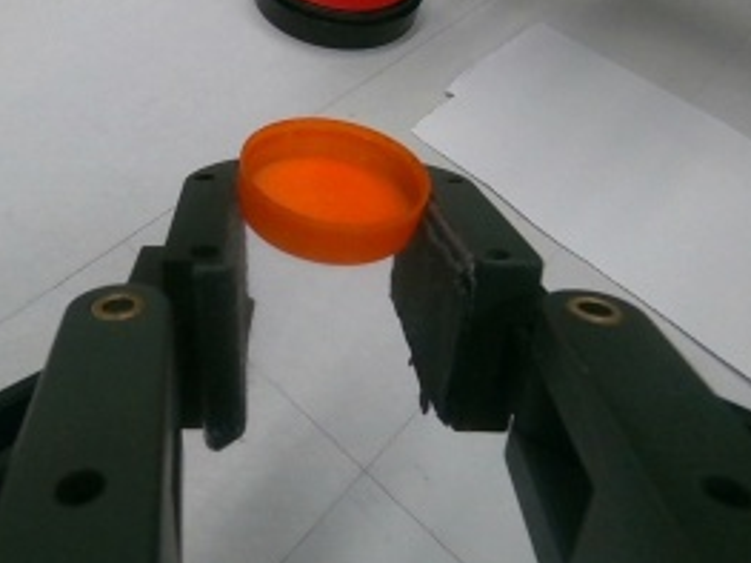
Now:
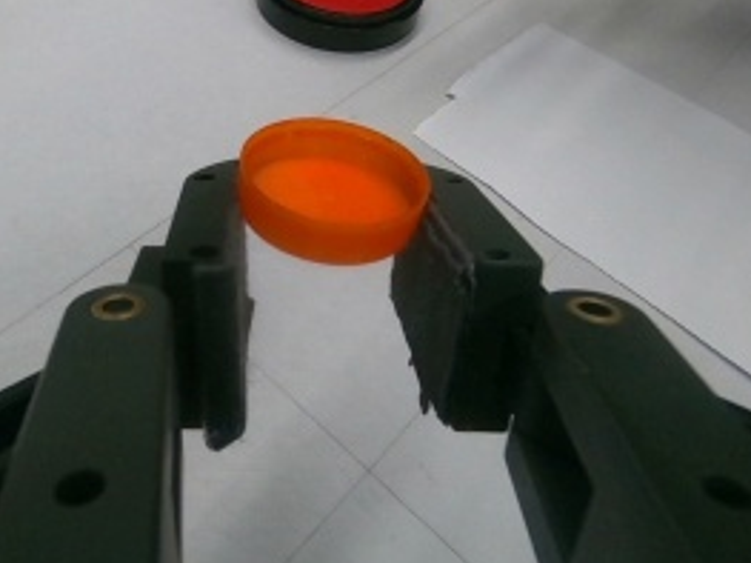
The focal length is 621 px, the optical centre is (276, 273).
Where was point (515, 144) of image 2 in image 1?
[513, 143]
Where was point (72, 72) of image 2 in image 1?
[68, 66]
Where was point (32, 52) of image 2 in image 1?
[27, 45]
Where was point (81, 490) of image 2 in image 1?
on the gripper
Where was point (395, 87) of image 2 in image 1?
[393, 84]
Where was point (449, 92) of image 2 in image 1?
[448, 91]
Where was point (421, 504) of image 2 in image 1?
[417, 504]
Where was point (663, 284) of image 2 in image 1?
[661, 285]
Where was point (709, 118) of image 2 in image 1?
[706, 120]
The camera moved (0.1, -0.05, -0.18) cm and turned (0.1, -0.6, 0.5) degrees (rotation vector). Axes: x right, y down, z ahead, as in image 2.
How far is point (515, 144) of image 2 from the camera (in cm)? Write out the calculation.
In image 1: (513, 143)
Lens distortion: small
Corrected for the turn = (513, 143) rotated by (-0.1, 0.6, -0.5) degrees = (519, 142)
Disparity in x = 519 - 515 = 4 px, too small to triangulate
Depth ≈ 21.9 cm
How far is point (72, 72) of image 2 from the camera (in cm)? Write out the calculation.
In image 1: (68, 66)
Lens distortion: small
Corrected for the turn = (68, 66) rotated by (-0.1, 0.6, -0.5) degrees = (74, 70)
Disparity in x = 74 - 72 = 2 px, too small to triangulate
Depth ≈ 22.0 cm
